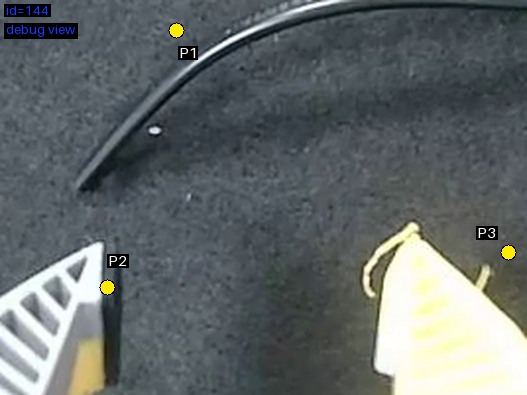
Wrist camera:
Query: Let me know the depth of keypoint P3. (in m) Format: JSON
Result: {"estimate_m": 0.151}
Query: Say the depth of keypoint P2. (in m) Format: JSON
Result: {"estimate_m": 0.121}
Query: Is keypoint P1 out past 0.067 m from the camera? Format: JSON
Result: {"estimate": true}
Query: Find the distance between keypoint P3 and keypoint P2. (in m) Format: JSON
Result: {"estimate_m": 0.068}
